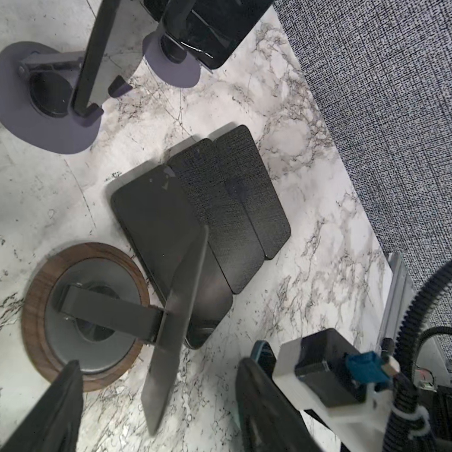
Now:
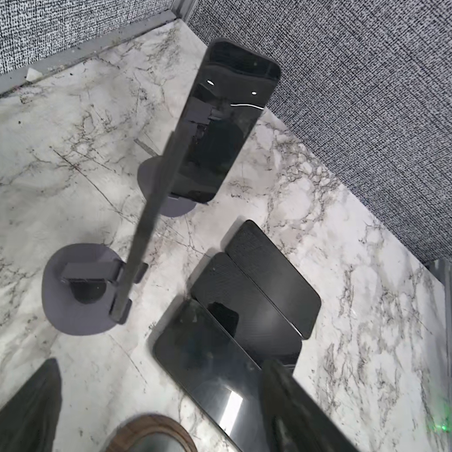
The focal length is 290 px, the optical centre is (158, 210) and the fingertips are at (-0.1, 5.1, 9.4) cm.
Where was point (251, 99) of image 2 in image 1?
out of view
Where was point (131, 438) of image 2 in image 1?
[63, 266]
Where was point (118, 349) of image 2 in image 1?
[70, 178]
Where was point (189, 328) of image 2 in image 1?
[156, 192]
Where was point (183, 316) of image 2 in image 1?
[153, 177]
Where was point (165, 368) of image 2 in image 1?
[120, 221]
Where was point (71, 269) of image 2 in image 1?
[34, 57]
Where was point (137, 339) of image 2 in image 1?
[95, 180]
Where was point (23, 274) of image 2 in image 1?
out of view
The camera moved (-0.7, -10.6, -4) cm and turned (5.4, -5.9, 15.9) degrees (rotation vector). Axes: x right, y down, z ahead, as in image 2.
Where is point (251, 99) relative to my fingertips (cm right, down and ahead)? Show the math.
Same point in image 1: out of view, so can't triangulate
Depth by eye ~ 25.8 cm
Right of the camera ~ 8.3 cm
Down from the camera ~ -9.3 cm
From the fingertips = (right, down, depth) - fingertips = (8.3, -9.3, 25.8) - (-0.1, 5.1, 9.4) = (8.4, -14.4, 16.4) cm
If I closed now, would that point be between the fingertips? no
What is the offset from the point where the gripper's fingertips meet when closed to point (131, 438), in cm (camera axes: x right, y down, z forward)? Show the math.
Same point in image 1: (63, 266)
Lens distortion: small, but non-square pixels can throw off triangulation
Depth by eye ~ 23.7 cm
Right of the camera ~ -2.3 cm
Down from the camera ~ 17.5 cm
From the fingertips = (right, down, depth) - fingertips = (-2.3, 17.5, 23.7) - (-0.1, 5.1, 9.4) = (-2.2, 12.4, 14.3) cm
If I closed now, would that point be between the fingertips? no
